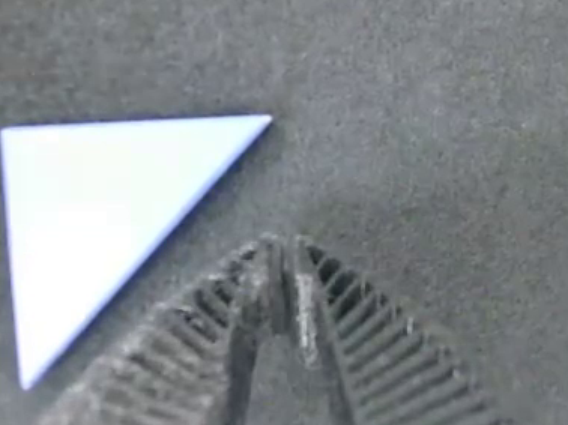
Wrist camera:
- What's the spatial distance between the surface at (559,274) and the light-blue triangle near (93,224)? Answer in metres. No need to be exact.
- 0.10 metres.
- Give the depth of the light-blue triangle near (93,224) relative to the camera. Answer in metres. No need to be exact.
- 0.13 metres.
- how far away is the surface at (35,217) from the surface at (490,90)
Answer in metres. No need to be exact.
- 0.09 metres.
- How far away does the surface at (35,217) sit from the point where this was shot? Answer in metres. No need to be exact.
- 0.13 metres.
- how far is it the surface at (313,283) to the surface at (33,239)
Answer in metres. No need to be exact.
- 0.05 metres.
- What's farther from the viewpoint: the surface at (559,274) or the surface at (313,283)?
- The surface at (559,274).
- Between the surface at (215,173) and the surface at (432,29), how far is it? Answer in metres. No need to be exact.
- 0.05 metres.
